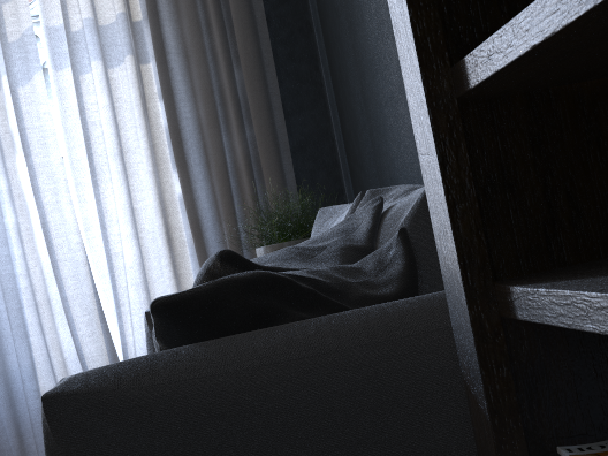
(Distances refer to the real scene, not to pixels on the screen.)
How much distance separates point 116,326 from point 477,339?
3.47 meters

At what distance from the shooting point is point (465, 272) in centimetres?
105

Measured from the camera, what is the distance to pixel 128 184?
4.35 metres

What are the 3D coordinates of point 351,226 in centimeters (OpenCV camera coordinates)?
(9, 0, 189)

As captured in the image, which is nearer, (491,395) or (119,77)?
(491,395)

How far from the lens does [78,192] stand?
436 centimetres

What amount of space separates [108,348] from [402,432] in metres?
3.30

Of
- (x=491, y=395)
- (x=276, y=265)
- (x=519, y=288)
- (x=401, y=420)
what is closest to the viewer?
(x=519, y=288)

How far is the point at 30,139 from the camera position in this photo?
4.30 metres

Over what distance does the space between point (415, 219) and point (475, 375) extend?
524 millimetres

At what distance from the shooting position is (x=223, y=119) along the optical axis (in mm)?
4427

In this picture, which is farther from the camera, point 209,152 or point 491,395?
point 209,152

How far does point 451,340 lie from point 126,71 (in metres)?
3.41

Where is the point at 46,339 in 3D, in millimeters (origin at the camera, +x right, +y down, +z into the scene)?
(-1040, 448, 4250)

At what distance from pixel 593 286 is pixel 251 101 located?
3660 millimetres

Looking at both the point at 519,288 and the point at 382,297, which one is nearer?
the point at 519,288

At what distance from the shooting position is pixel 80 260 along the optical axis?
433 centimetres

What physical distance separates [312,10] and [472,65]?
375cm

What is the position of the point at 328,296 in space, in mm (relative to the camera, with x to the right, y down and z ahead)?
(36, 99, 1482)

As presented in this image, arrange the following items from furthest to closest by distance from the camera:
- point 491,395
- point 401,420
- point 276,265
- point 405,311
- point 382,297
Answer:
point 276,265, point 382,297, point 405,311, point 401,420, point 491,395

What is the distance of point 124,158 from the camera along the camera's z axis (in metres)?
4.35

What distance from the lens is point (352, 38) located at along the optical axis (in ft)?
12.3

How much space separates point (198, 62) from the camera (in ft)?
14.4
